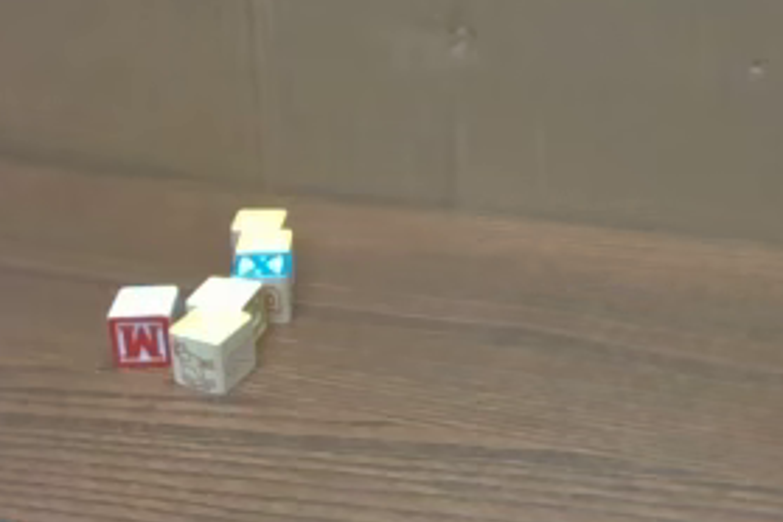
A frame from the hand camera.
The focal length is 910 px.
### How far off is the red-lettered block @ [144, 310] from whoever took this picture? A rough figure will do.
Around 45 cm.

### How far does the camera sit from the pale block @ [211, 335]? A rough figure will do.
About 43 cm.

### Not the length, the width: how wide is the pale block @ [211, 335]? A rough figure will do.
It's about 4 cm across.

